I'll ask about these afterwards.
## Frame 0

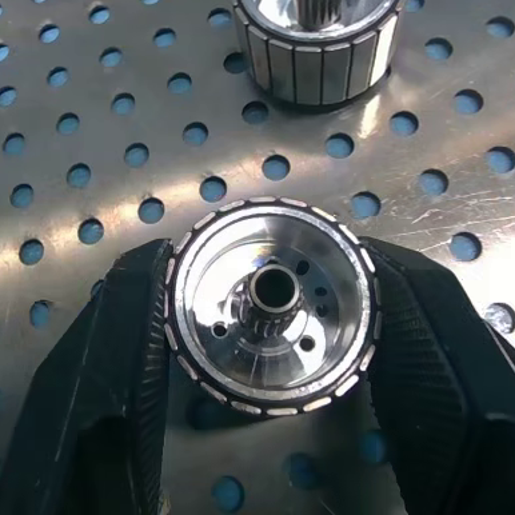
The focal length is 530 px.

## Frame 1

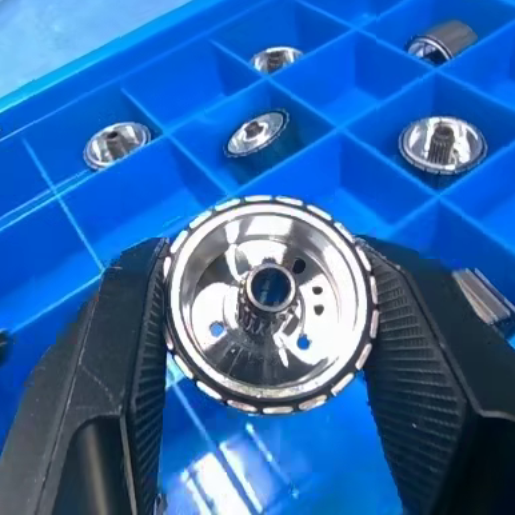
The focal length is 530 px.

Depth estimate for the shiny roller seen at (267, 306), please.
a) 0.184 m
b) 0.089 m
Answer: b) 0.089 m
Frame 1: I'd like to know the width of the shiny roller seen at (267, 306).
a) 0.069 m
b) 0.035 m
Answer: b) 0.035 m
